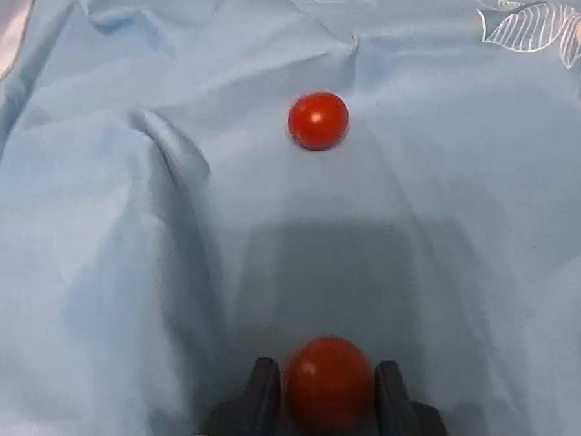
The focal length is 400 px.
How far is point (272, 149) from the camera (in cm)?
17.8
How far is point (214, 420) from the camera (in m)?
0.091
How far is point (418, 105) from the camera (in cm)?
18.8
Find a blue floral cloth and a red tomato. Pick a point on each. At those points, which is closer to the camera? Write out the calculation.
Blue floral cloth: pixel (529, 222), depth ~ 15.3 cm
Red tomato: pixel (328, 376), depth ~ 10.5 cm
Comparison: 10.5 < 15.3
Closer: red tomato
